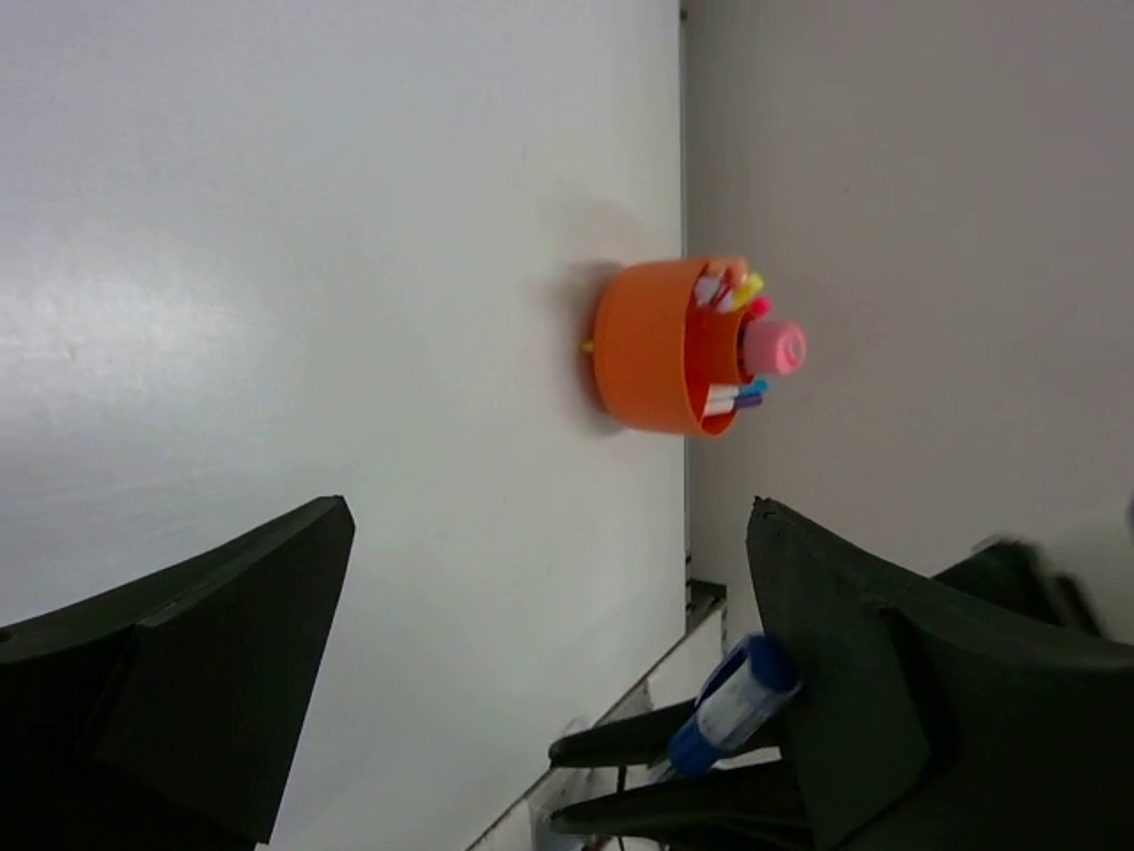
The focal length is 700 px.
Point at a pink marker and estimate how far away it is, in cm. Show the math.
Pixel: (773, 350)
Edge pixels: (741, 347), (805, 347)
Span in pixels = 805 - 741 = 64 px
Physical span ≈ 5.0 cm
Depth = focal length × physical span / span in pixels = 700 × 5.0 / 64 = 54.7 cm
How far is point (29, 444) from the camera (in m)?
0.25
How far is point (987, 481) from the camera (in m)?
0.69
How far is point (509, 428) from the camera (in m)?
0.50
